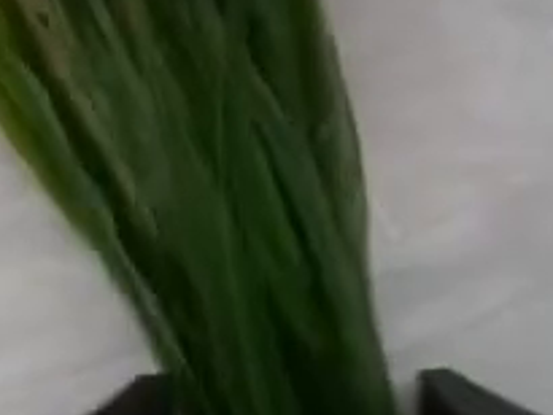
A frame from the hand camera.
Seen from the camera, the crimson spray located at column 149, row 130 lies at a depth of 113 millimeters.
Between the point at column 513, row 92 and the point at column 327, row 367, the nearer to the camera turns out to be the point at column 327, row 367.
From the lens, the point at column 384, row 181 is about 124 millimeters away.
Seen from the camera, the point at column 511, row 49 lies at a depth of 132 millimeters.
